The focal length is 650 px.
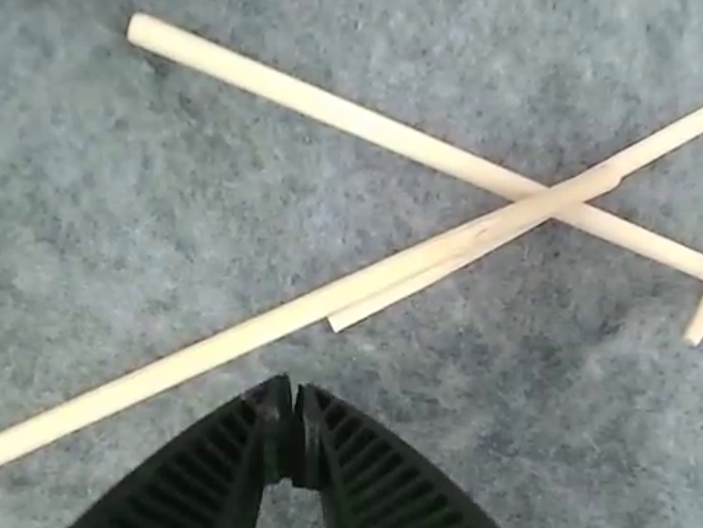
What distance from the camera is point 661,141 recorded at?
0.542 feet

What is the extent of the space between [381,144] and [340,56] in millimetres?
21

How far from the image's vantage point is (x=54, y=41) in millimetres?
130

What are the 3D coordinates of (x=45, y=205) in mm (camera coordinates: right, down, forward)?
(-60, -11, 130)

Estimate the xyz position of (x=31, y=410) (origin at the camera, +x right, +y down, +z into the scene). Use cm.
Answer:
(-6.4, 2.9, 12.9)

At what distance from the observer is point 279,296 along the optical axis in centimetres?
14.2

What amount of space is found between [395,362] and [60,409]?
2.79 inches

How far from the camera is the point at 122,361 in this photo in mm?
133

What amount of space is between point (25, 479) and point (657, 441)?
0.147 metres

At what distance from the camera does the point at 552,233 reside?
0.160 m

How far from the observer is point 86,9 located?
5.17 inches

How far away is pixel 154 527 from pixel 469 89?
11.4 cm

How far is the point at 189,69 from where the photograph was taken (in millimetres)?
136

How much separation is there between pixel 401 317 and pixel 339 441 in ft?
0.142

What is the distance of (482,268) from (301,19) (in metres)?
0.069

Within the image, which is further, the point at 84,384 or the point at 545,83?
the point at 545,83

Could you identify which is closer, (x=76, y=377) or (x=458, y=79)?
(x=76, y=377)

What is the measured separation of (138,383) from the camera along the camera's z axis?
5.22 inches

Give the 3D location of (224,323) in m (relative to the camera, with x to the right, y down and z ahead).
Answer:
(-0.027, 0.013, 0.138)

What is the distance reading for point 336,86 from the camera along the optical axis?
14.5cm
